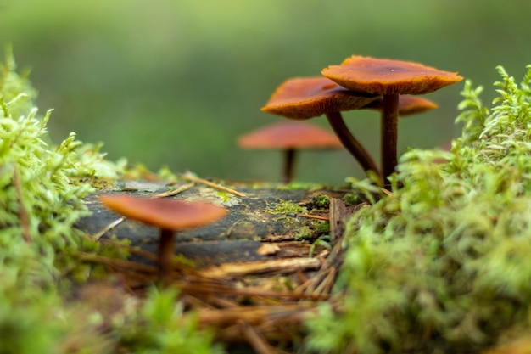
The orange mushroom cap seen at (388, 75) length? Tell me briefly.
The length of the orange mushroom cap seen at (388, 75) is about 3 centimetres.
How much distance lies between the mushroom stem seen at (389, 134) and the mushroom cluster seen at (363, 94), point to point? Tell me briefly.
Straight-line distance, the mushroom stem seen at (389, 134) to the mushroom cluster seen at (363, 94): 1 centimetre.
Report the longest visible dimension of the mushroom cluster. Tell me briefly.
The true length of the mushroom cluster, not its pixel size, is 4 centimetres.
